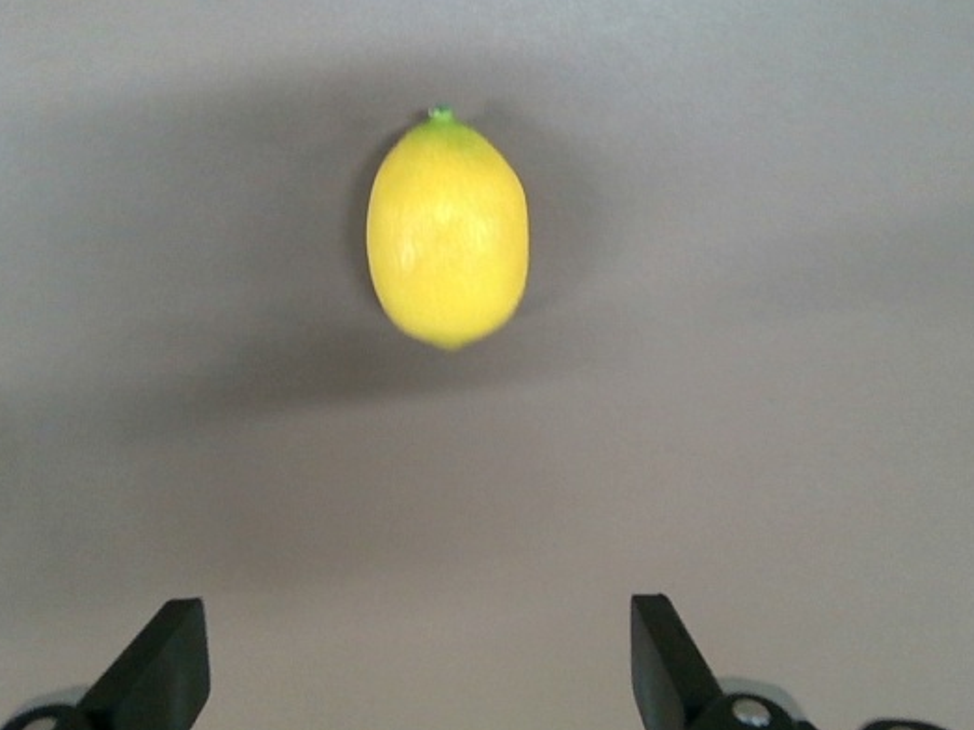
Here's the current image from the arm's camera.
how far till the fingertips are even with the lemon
10.2 cm.

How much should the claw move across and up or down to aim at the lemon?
0.5 cm right / 9.1 cm up.

